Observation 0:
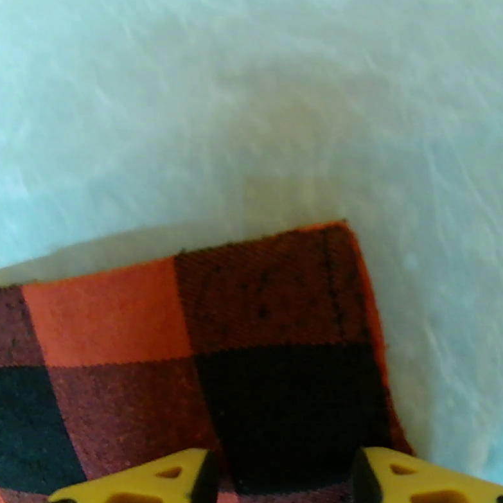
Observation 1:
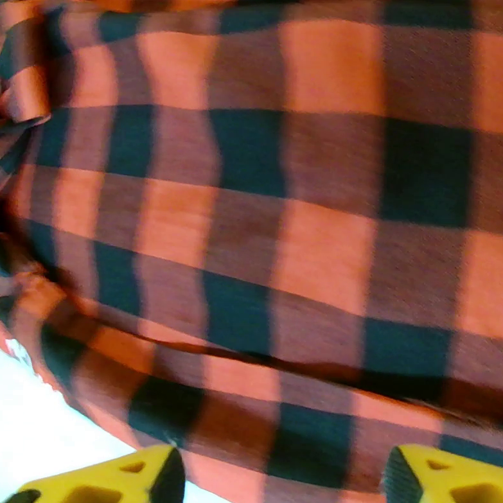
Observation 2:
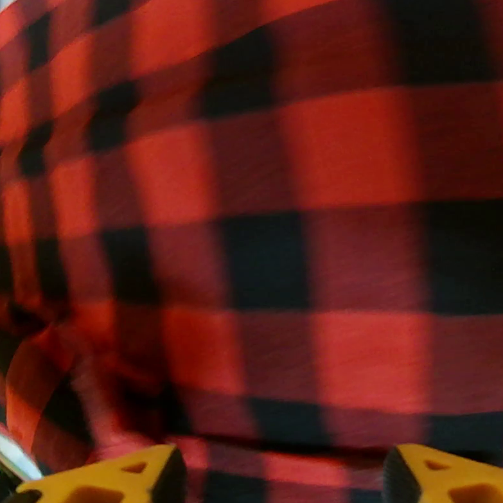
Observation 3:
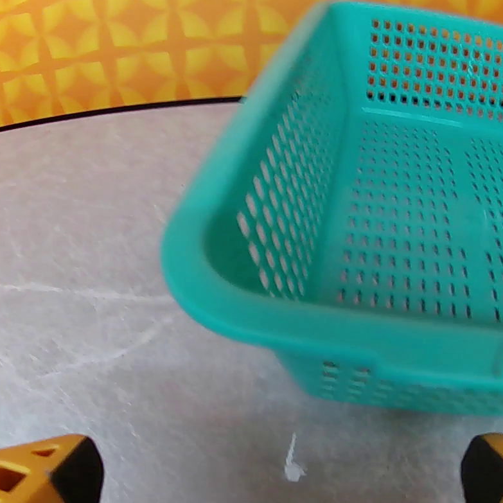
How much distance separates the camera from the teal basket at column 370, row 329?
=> 3.9 in
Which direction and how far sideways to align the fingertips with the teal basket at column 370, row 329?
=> Right 0.9 in
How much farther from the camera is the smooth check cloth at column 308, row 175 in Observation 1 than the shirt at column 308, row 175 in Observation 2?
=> 1.1 in
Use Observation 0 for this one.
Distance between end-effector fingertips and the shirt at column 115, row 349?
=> 1.7 in
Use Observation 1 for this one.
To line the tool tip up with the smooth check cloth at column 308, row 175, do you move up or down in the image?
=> Up
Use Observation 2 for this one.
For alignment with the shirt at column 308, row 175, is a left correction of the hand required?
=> No
